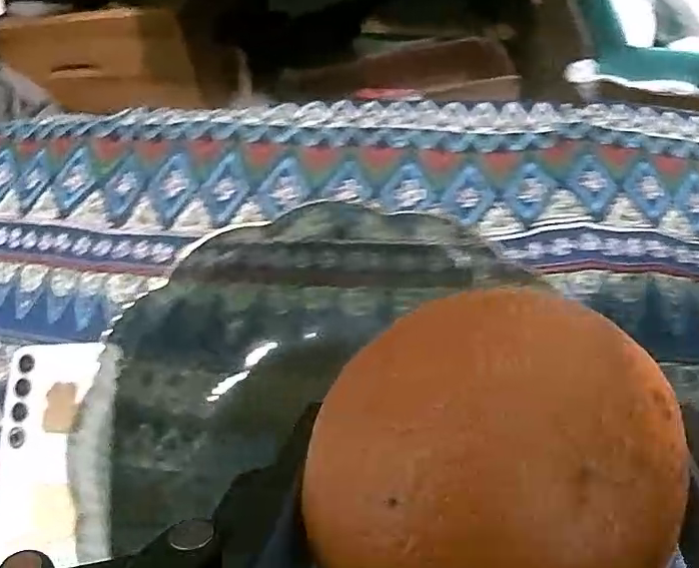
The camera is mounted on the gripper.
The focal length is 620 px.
**Question:** need distance pixel x=384, y=219 to the white card @ x=44, y=461
Answer in centimeters. Leave out the unit.
**Answer:** 22.4

**Question:** How far is the white card @ x=44, y=461 from me, looking through this camera (centimeters)? Leave out the unit.
**Answer:** 29.5

**Question:** Looking at this photo, is pixel x=476, y=455 farther from the camera than pixel x=59, y=225? (Y/N)
**Answer:** N

**Question:** Range to pixel x=486, y=68 (centimeters)? Leave out the unit.
**Answer:** 69.1

**Question:** Is pixel x=384, y=219 less than 50 cm from the camera? (Y/N)
**Answer:** Y

**Question:** Distance from camera: which is greater, pixel x=292, y=204 or pixel x=61, y=56?
**Answer:** pixel x=61, y=56

**Question:** Judge whether pixel x=161, y=464 lies more than 48 cm away from the camera. (Y/N)
**Answer:** N

**Question:** Estimate the distance that separates pixel x=61, y=56 and pixel x=292, y=204. Answer in centimeters. Leave out the unit.
**Answer:** 62.6

